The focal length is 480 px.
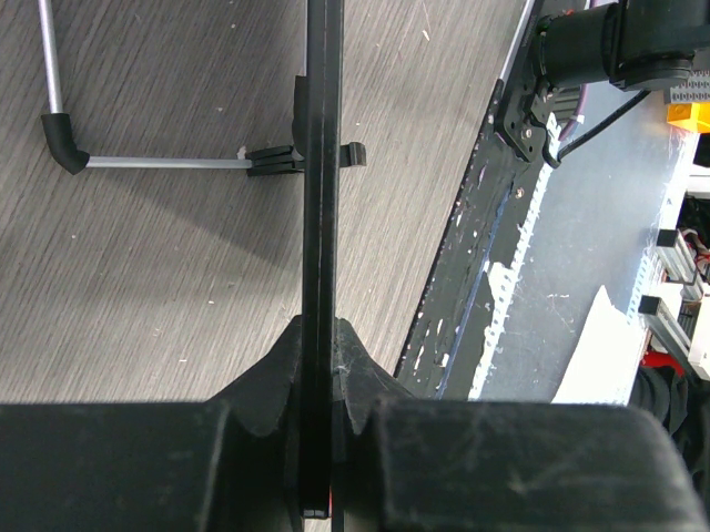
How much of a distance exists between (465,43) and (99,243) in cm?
32.1

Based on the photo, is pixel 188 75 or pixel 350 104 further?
pixel 350 104

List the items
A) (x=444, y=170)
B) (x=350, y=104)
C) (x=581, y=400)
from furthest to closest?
(x=581, y=400) > (x=444, y=170) > (x=350, y=104)

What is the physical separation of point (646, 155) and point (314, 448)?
78.7cm

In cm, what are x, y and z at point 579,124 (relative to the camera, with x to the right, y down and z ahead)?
(25.0, -15.8, 55.1)

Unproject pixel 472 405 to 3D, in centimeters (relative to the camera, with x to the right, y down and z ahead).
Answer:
(0.8, 1.0, 3.5)

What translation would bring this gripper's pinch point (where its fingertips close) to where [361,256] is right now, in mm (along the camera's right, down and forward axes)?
(16, -25, 189)

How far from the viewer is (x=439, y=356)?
0.418m

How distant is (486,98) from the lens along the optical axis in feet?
1.391

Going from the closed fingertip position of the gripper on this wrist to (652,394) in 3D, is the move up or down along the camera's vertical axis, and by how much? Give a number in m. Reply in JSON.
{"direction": "down", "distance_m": 0.203}

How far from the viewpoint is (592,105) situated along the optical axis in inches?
22.39

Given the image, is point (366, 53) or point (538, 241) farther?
point (538, 241)

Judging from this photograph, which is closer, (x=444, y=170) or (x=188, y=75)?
(x=188, y=75)

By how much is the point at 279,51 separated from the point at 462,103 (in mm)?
182

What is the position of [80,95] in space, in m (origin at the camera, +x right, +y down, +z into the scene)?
(-0.122, -0.076, 0.204)

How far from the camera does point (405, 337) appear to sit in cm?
38.3

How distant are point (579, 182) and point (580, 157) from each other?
0.091ft

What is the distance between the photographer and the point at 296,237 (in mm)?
297

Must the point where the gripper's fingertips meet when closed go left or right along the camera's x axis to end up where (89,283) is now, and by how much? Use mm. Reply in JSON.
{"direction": "left", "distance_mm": 112}

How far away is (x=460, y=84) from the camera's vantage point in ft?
1.295

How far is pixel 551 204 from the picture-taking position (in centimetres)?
52.8

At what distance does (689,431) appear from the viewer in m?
0.879

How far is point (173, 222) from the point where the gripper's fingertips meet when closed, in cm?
13.0

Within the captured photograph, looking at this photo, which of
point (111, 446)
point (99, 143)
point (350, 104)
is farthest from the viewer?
point (350, 104)

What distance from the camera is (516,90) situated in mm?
436

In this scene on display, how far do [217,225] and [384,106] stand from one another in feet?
0.500
